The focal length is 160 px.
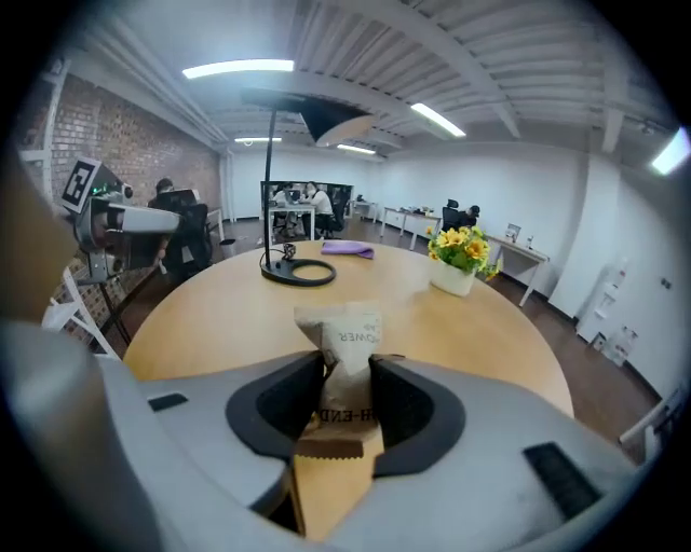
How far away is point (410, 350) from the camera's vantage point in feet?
0.78

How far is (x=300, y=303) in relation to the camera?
0.33 m

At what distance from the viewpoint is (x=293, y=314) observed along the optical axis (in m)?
0.30

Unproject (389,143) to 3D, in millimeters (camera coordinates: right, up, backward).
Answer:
(1240, 3786, -3949)

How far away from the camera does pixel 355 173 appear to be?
5.53m

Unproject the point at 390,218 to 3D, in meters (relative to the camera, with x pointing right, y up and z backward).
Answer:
(1.502, 1.902, -5.365)

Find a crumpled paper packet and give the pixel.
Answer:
(348, 346)

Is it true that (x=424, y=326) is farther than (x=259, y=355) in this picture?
Yes

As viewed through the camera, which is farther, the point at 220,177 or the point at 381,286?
the point at 220,177

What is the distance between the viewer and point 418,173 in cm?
386.0

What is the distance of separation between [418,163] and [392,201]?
1.47m

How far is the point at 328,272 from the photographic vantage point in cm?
46.2

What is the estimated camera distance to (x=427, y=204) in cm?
384.9

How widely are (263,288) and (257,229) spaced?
14.921 ft

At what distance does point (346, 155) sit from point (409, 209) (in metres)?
3.72

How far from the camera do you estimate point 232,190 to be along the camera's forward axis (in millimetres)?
4560

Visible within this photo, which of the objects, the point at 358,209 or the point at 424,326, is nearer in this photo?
the point at 424,326

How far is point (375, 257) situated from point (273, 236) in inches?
135.97
